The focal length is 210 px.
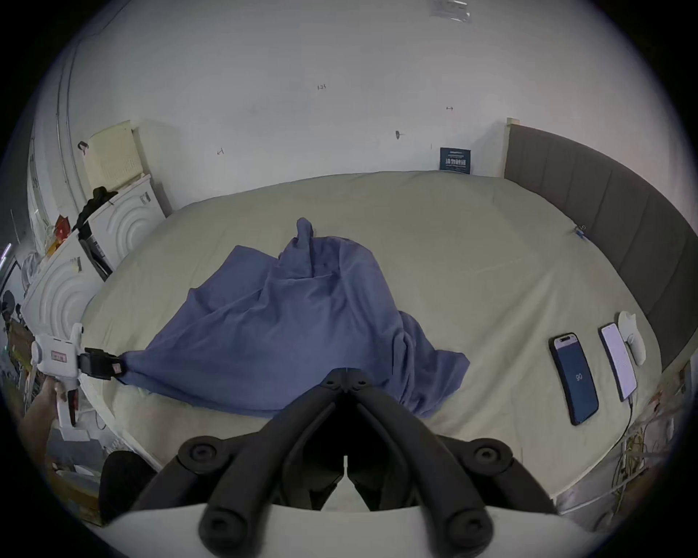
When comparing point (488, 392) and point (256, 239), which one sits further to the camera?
point (256, 239)

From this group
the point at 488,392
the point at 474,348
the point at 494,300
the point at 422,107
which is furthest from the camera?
the point at 422,107

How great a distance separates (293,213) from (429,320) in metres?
0.515

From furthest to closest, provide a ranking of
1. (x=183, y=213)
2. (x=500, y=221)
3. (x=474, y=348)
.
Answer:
(x=183, y=213), (x=500, y=221), (x=474, y=348)

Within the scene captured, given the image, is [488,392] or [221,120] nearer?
[488,392]

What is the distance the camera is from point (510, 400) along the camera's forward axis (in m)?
0.174

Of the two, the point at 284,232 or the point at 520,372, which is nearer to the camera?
the point at 520,372

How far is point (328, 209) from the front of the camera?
1.966 ft

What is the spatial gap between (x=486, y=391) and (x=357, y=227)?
428mm

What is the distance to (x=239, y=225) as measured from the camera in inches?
23.78

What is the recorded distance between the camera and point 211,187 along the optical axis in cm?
102.8

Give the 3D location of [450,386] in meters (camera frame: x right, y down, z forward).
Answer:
(0.114, 0.120, 0.194)

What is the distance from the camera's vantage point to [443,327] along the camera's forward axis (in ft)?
0.888

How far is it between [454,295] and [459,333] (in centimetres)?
7.1

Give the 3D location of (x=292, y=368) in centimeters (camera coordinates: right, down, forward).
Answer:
(-6.8, 10.5, 22.4)

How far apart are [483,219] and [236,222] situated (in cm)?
77.6

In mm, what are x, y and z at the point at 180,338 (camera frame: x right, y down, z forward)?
(-272, 95, 251)

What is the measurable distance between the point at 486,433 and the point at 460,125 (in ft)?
3.859

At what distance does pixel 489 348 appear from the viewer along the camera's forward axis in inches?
9.15

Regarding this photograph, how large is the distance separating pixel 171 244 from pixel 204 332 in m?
0.639

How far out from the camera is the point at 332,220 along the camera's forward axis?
0.538 metres

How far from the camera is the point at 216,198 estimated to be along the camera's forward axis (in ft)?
3.336

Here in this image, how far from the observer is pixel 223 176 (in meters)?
0.983
